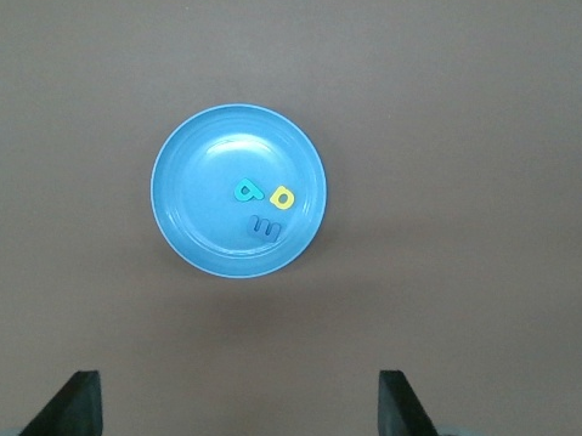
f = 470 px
**how far forward along the tool axis is the blue plate at pixel (202, 168) relative to the finger tips
Reply in plain English.**
Approximately 38.9 centimetres.

**In which direction and by how much should the end effector translate sideways to align with the blue plate at pixel (202, 168)? Reply in plain English.**
7.0 centimetres left to line up with the blue plate at pixel (202, 168).

